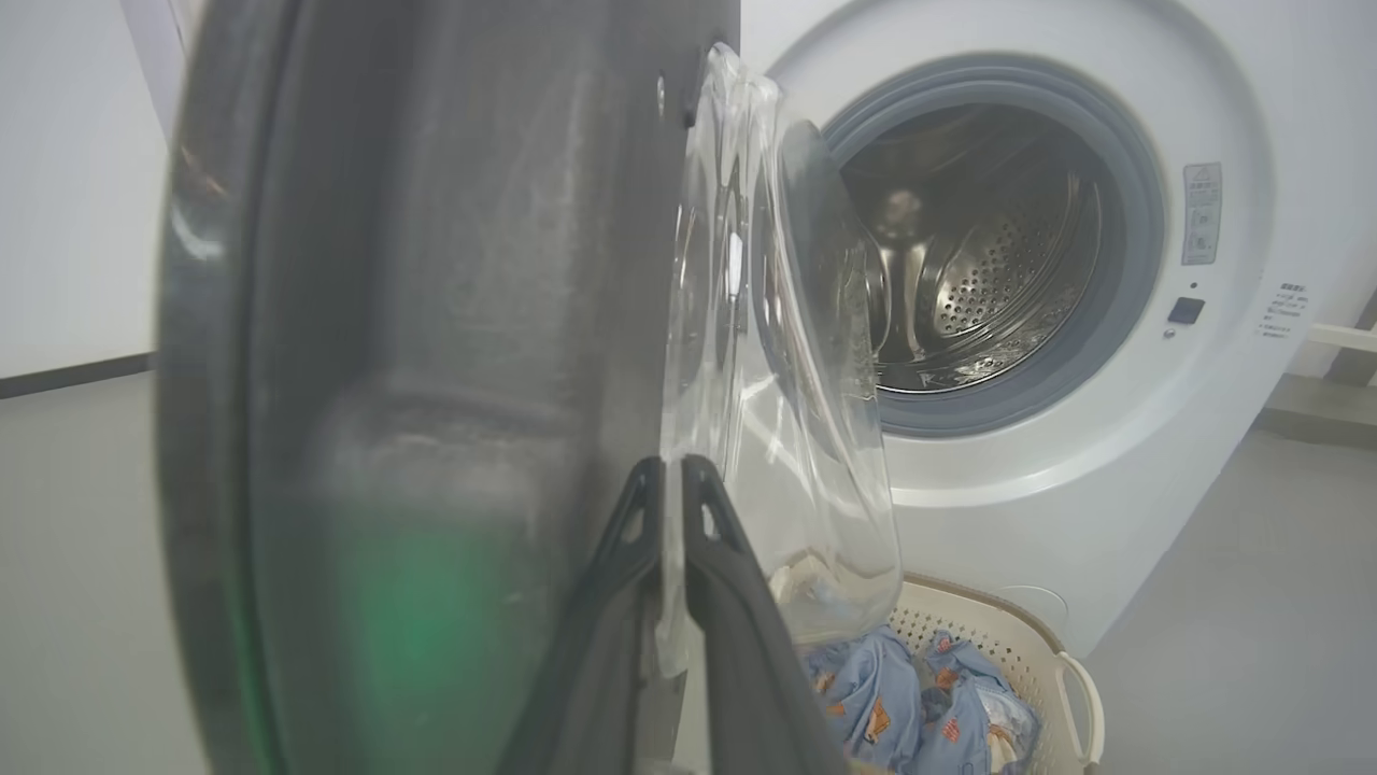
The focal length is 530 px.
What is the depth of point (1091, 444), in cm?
50.2
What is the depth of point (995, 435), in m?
0.529
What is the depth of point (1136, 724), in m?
0.567
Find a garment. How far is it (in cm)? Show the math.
Position in the image: (982, 728)
Endpoints: (922, 701), (1031, 709)
Size in pixels = √((1031 - 922)² + (709 - 701)²) = 109 px
Real size ≈ 9.8 cm
Depth = focal length × real size / size in pixels = 530 × 9.8 / 109 = 47.7 cm
